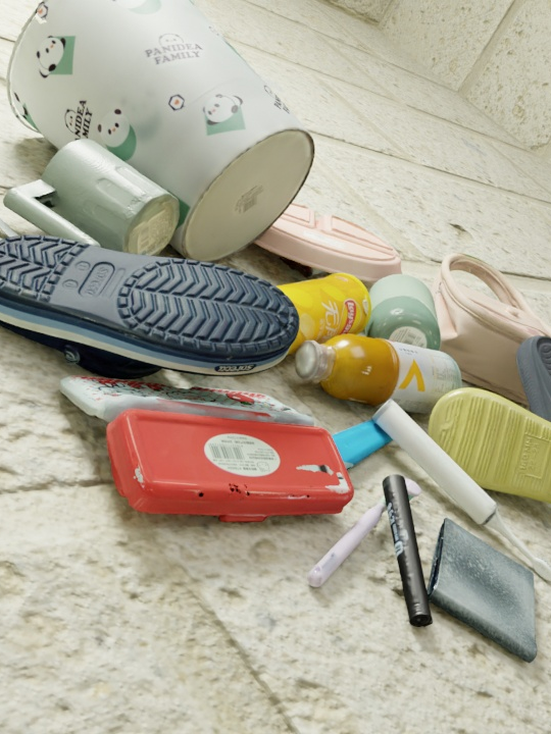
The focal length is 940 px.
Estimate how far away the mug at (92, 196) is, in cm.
86.7
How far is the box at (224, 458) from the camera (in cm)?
70.7
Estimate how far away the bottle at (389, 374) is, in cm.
93.1
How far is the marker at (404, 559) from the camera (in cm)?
73.0
